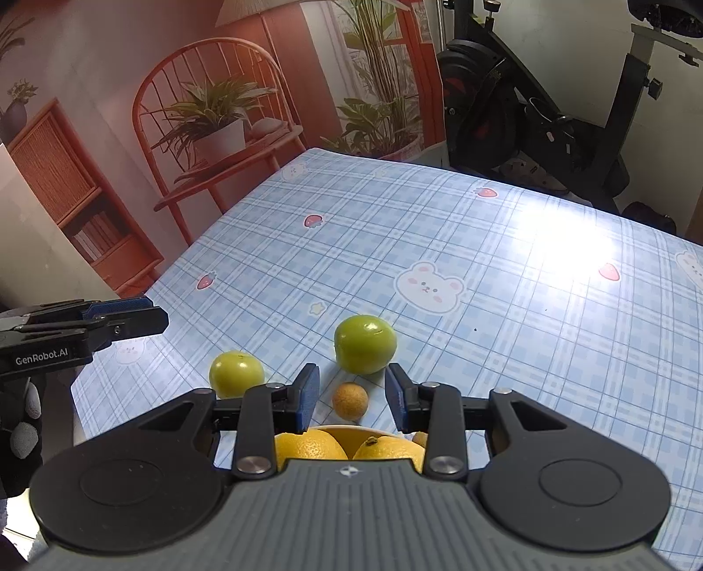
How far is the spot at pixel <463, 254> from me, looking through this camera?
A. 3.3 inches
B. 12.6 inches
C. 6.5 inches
B
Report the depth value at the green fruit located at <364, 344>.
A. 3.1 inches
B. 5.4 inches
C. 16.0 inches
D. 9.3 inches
D
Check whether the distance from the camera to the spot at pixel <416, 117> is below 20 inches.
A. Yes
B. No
B
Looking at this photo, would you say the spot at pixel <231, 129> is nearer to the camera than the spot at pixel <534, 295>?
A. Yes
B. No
B
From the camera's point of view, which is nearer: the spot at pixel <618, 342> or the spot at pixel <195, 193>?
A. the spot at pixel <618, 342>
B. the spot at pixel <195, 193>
A
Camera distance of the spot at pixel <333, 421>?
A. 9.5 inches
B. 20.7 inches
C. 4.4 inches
A
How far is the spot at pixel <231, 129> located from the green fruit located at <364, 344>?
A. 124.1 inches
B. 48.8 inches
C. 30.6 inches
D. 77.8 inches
C
